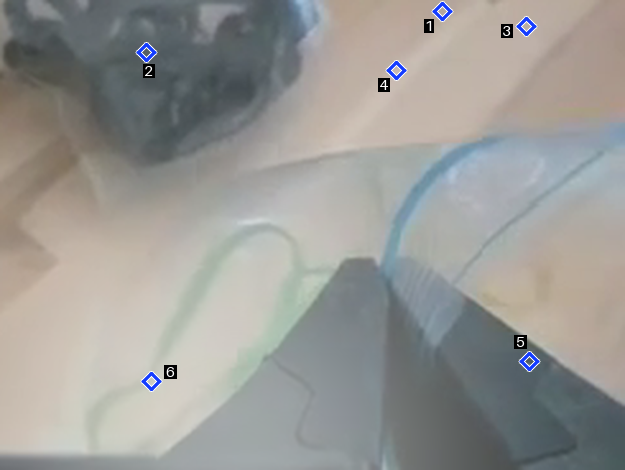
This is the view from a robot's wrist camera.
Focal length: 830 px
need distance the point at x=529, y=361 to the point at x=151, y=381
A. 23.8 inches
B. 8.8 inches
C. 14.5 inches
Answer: B
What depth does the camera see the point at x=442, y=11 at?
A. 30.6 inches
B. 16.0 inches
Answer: B
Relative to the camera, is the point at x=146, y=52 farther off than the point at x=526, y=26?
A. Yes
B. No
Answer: B
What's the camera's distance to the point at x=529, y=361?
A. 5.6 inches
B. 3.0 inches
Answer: B
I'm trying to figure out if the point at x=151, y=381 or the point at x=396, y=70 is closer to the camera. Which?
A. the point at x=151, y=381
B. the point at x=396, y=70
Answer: A
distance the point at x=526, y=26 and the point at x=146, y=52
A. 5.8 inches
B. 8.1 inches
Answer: B
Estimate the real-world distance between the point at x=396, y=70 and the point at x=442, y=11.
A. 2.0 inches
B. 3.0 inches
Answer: A
